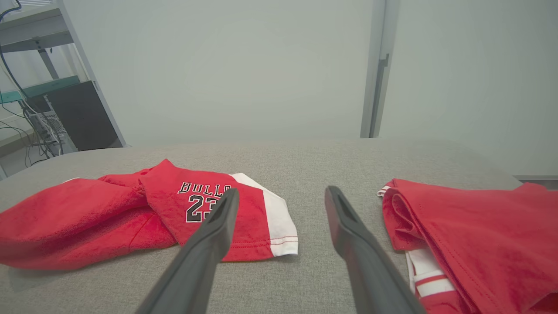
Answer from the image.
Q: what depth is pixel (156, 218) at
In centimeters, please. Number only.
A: 24.7
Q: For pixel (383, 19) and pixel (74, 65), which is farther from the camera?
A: pixel (74, 65)
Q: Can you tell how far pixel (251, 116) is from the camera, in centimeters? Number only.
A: 78.5
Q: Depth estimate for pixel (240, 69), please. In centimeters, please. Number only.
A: 70.4
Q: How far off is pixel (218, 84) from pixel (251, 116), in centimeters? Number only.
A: 15.2
